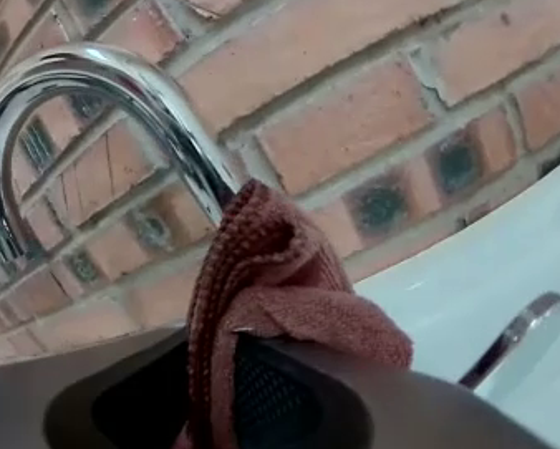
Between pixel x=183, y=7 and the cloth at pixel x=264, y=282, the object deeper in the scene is pixel x=183, y=7.
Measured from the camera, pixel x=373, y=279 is 19.8 centimeters away.
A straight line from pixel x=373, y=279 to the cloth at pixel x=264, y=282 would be 13.5 centimeters long.
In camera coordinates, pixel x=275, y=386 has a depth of 7.4 centimeters.
